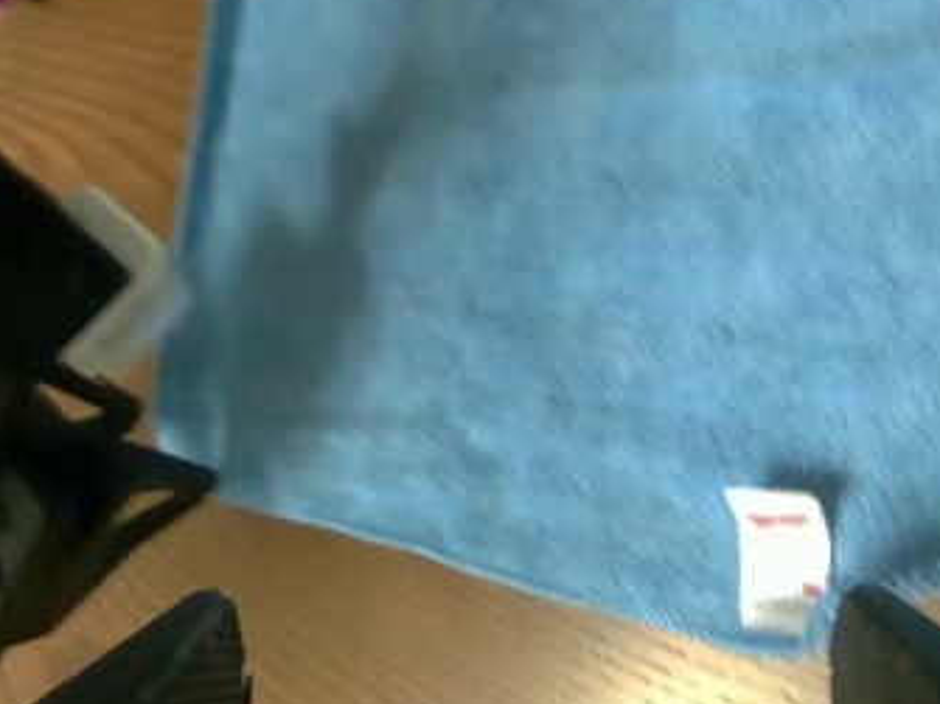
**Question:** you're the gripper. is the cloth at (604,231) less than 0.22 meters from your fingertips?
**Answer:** yes

